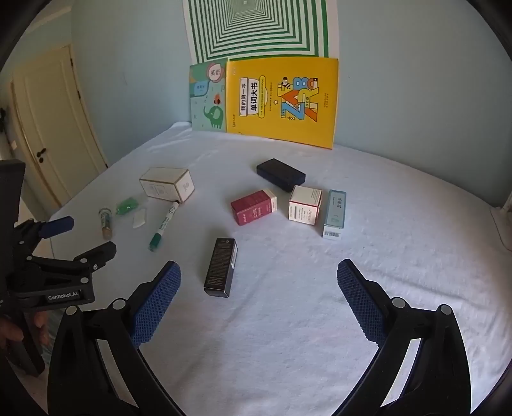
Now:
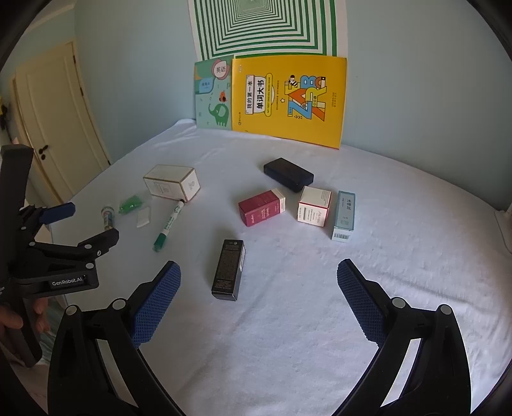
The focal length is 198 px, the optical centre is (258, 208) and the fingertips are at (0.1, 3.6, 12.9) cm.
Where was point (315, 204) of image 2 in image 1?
[306, 203]
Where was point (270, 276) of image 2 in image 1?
[262, 273]
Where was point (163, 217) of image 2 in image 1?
[158, 218]
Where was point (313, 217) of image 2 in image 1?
[303, 215]
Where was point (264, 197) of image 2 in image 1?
[255, 197]
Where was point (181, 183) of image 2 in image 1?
[176, 185]
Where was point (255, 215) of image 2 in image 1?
[247, 214]
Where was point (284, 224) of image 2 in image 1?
[276, 222]
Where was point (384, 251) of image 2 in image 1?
[375, 248]
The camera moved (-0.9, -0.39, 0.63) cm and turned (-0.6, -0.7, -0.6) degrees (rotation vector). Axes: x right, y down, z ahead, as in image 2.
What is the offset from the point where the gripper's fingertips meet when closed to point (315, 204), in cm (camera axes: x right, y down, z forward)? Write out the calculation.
In image 1: (306, 203)
Lens distortion: small
Corrected for the turn = (306, 203) rotated by (0.6, 0.7, 0.6) degrees = (309, 201)
Disparity in x = 309 − 315 = -6 px, too small to triangulate
Estimated depth ≈ 26.3 cm
Right of the camera ≈ 7.9 cm
Down from the camera ≈ -0.5 cm
Offset = (right, down, depth) − fingertips = (7.9, -0.5, 26.3) − (0.1, 3.6, 12.9) = (7.8, -4.1, 13.4) cm
If I closed now, would that point be between the fingertips? no
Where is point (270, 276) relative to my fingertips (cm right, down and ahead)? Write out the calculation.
In image 1: (262, 273)
Lens distortion: small
Corrected for the turn = (262, 273) rotated by (0.6, 0.7, 0.6) degrees = (264, 271)
Disparity in x = 264 − 270 = -6 px, too small to triangulate
Estimated depth ≈ 23.5 cm
Right of the camera ≈ 1.5 cm
Down from the camera ≈ 8.4 cm
Offset = (right, down, depth) − fingertips = (1.5, 8.4, 23.5) − (0.1, 3.6, 12.9) = (1.4, 4.8, 10.6) cm
If I closed now, would that point be between the fingertips? no
